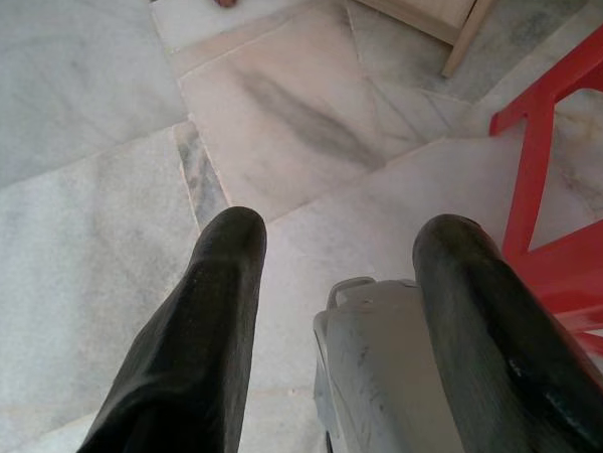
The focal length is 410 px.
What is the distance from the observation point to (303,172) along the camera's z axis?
59.1 centimetres

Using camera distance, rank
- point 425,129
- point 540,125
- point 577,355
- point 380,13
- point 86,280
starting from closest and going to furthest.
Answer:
point 577,355 → point 540,125 → point 86,280 → point 425,129 → point 380,13

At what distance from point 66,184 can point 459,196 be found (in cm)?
56.0

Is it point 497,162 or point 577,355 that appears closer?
point 577,355

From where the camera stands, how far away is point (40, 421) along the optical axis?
19.49 inches

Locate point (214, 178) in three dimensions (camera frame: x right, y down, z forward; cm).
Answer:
(-12.4, -6.8, 59.0)

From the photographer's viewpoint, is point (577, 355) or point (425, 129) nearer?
point (577, 355)

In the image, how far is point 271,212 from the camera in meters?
0.572

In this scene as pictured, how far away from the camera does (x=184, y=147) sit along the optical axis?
605 mm

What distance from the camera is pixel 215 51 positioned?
65.4 cm

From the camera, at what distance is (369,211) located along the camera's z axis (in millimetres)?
571

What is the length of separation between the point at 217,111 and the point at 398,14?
30.9 cm

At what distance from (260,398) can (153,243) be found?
0.813ft

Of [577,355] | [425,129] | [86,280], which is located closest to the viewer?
[577,355]

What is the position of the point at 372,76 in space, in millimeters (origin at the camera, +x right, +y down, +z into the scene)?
(111, -235, 637)

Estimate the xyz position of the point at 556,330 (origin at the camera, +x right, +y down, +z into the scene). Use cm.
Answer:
(3.9, 1.6, 6.2)

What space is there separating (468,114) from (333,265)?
12.44 inches

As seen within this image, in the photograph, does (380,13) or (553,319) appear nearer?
(553,319)

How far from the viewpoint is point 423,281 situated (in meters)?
0.096

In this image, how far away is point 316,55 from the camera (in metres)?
0.650

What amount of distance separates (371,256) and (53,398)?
0.430m

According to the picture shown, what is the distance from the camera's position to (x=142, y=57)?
653 mm

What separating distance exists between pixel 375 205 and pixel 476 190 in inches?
5.87
